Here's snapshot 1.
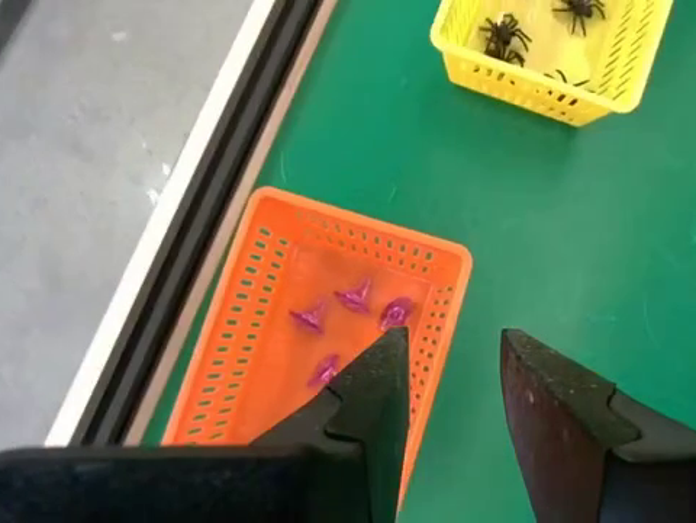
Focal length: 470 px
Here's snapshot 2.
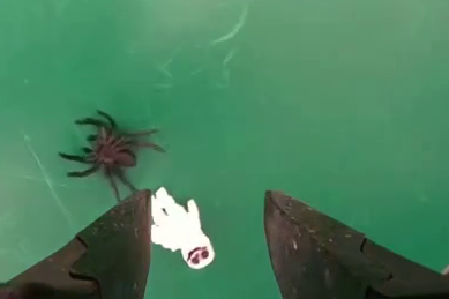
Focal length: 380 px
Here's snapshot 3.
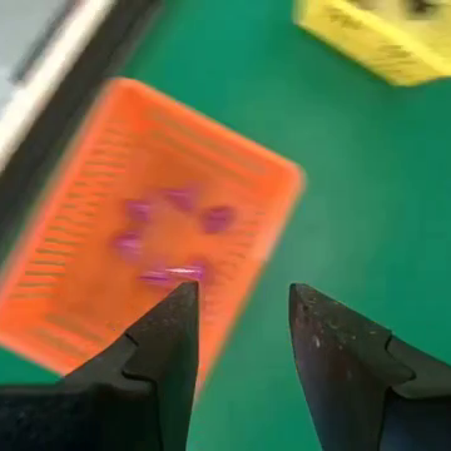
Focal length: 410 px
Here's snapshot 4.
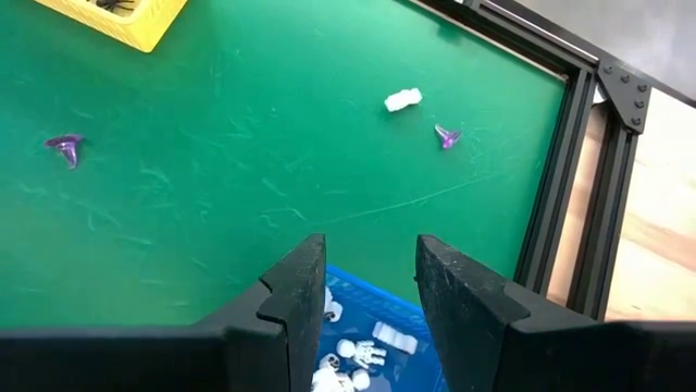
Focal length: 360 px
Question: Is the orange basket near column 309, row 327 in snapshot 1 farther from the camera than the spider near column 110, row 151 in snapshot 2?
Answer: Yes.

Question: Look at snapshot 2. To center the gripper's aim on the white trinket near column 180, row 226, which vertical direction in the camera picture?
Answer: down

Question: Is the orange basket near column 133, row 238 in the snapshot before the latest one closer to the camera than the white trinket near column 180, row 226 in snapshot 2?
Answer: No.

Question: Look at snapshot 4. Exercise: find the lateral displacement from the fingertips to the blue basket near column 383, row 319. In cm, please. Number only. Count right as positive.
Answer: +1.5

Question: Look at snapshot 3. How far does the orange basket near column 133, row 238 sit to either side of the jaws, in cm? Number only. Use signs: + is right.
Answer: -5.9

